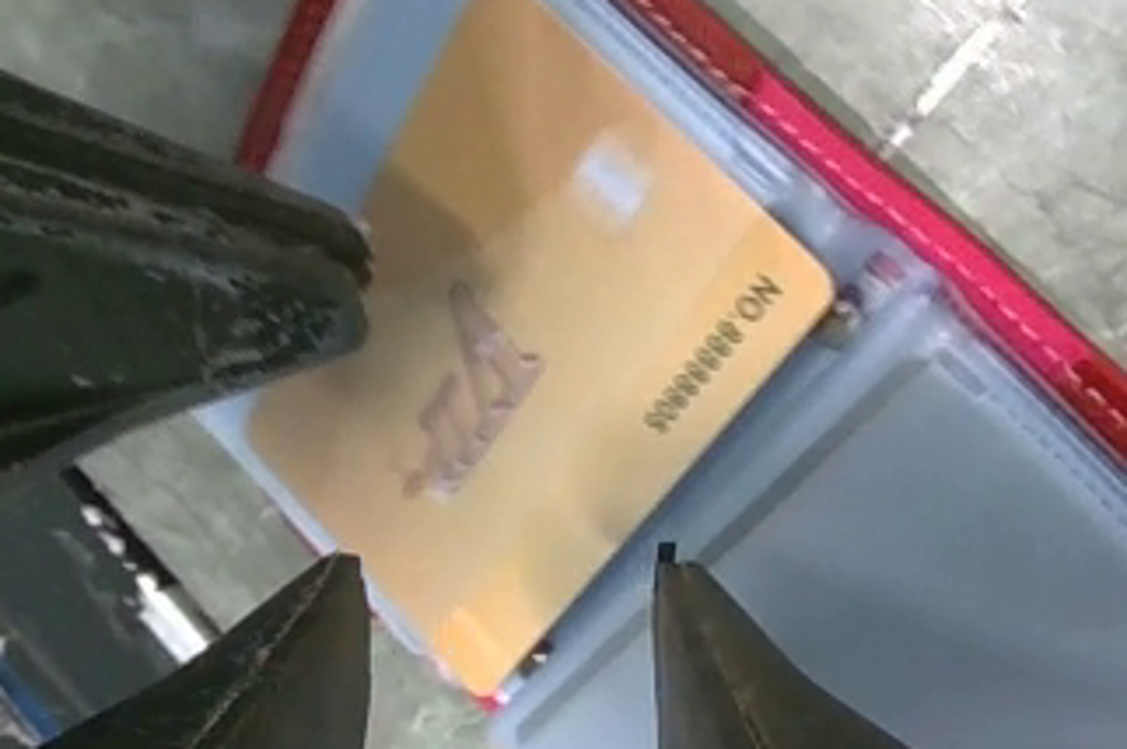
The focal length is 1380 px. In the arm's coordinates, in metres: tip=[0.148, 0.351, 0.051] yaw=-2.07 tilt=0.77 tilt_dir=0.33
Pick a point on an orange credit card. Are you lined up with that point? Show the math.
Orange credit card: pixel (589, 299)
Where the gripper would land if lowered straight down: (639, 509)
Gap right in the picture ≈ -0.006 m
Gap up in the picture ≈ 0.026 m
Picture right, in the arm's axes = (cos(yaw), sin(yaw)) = (cos(-2.07), sin(-2.07)) = (-0.479, -0.878)
Picture up, in the arm's axes = (-sin(yaw), cos(yaw)) = (0.878, -0.479)
Move = gap right × picture right + gap up × picture up = -0.006 × (-0.479, -0.878) + 0.026 × (0.878, -0.479) = (0.026, -0.007) m
New position = tip + move = (0.148, 0.351) + (0.026, -0.007) = (0.174, 0.344) m
Length of the move = √(0.026² + (-0.007)²) = 0.027 m
Lined up (within 0.02 m)? 0.027 ≥ 0.02, so no
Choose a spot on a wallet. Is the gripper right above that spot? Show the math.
Wallet: pixel (957, 516)
Where the gripper would land if lowered straight down: (639, 509)
Gap right in the picture ≈ 0.036 m
Gap up in the picture ≈ 0.006 m
Picture right, in the arm's axes = (cos(yaw), sin(yaw)) = (cos(-2.07), sin(-2.07)) = (-0.479, -0.878)
Picture up, in the arm's axes = (-sin(yaw), cos(yaw)) = (0.878, -0.479)
Move = gap right × picture right + gap up × picture up = 0.036 × (-0.479, -0.878) + 0.006 × (0.878, -0.479) = (-0.012, -0.034) m
New position = tip + move = (0.148, 0.351) + (-0.012, -0.034) = (0.136, 0.317) m
Length of the move = √((-0.012)² + (-0.034)²) = 0.036 m
Lined up (within 0.02 m)? 0.036 ≥ 0.02, so no
